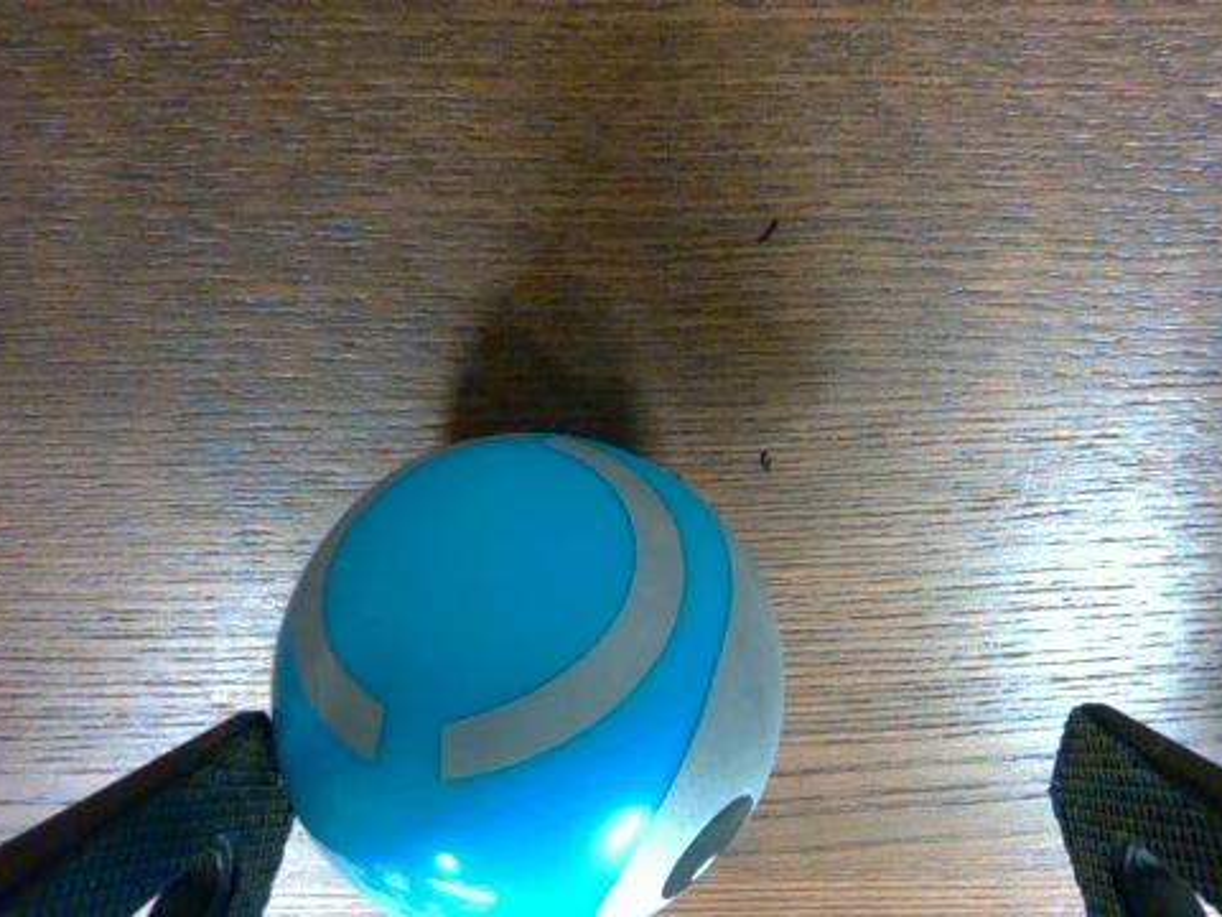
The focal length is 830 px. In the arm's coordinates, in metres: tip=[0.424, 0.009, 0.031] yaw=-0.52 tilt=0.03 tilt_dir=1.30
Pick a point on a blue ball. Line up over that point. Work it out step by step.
Blue ball: at (528, 676)
Spot straight below the gripper: (671, 753)
Error right in the image ~ -0.013 m
Error up in the image ~ 0.019 m
Image right, in the arm's axes = (cos(yaw), sin(yaw)) = (cos(-0.52), sin(-0.52)) = (0.868, -0.497)
Image up, in the arm's axes = (-sin(yaw), cos(yaw)) = (0.497, 0.868)
Move = error right * image right + error up * image up = -0.013 * (0.868, -0.497) + 0.019 * (0.497, 0.868) = (-0.002, 0.023) m
Goal = tip + move = (0.424, 0.009) + (-0.002, 0.023) = (0.422, 0.032) m
Distance to move = sqrt((-0.002)**2 + 0.023**2) = 0.023 m
Already lined up (within 0.02 m)? 0.023 >= 0.02, so no
